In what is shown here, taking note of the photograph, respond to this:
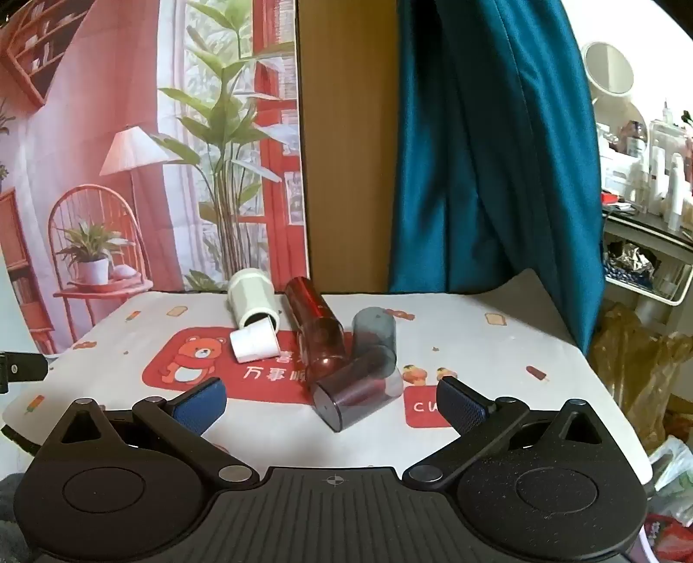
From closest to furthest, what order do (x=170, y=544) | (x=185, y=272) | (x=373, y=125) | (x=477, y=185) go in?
1. (x=170, y=544)
2. (x=477, y=185)
3. (x=373, y=125)
4. (x=185, y=272)

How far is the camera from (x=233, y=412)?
391mm

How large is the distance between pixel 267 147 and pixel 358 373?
0.616 meters

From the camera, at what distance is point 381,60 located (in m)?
0.589

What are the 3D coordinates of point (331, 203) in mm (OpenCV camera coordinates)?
(-23, -250, 796)

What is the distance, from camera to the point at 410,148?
573mm

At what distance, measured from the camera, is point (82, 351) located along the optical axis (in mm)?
496

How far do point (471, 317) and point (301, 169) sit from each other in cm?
53.8

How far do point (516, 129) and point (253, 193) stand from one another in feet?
2.035

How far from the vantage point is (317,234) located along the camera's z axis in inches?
33.38

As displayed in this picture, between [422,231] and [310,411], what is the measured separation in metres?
0.427

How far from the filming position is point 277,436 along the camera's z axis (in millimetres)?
359

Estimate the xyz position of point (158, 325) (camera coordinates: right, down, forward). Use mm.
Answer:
(-368, 47, 578)

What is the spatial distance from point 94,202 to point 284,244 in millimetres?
535

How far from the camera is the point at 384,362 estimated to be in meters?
0.399

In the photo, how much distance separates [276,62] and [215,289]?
62.9 centimetres

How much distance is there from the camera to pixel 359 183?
75.3 centimetres

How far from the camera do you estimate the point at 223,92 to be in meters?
0.622

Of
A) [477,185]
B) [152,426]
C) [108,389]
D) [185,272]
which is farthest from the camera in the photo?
[185,272]

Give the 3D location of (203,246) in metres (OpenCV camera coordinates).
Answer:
(-0.359, -0.146, 0.786)

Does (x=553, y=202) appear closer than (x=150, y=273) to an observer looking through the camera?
Yes

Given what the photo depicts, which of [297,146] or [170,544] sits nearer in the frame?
[170,544]

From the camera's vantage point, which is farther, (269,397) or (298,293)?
(298,293)
